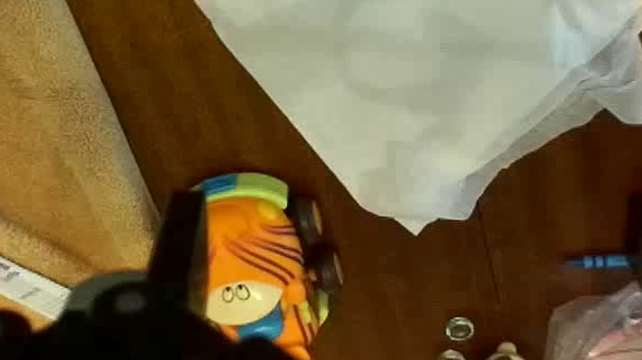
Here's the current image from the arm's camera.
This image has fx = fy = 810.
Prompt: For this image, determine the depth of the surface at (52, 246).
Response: 49.7 centimeters

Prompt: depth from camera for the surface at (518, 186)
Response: 50.0 centimeters

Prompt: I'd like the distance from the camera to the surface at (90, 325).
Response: 11.4 centimeters

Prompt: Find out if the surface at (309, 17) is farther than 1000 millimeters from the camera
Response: nope

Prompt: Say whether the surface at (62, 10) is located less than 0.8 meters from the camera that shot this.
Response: yep

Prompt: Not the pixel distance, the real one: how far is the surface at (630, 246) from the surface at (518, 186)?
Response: 8.9 centimeters

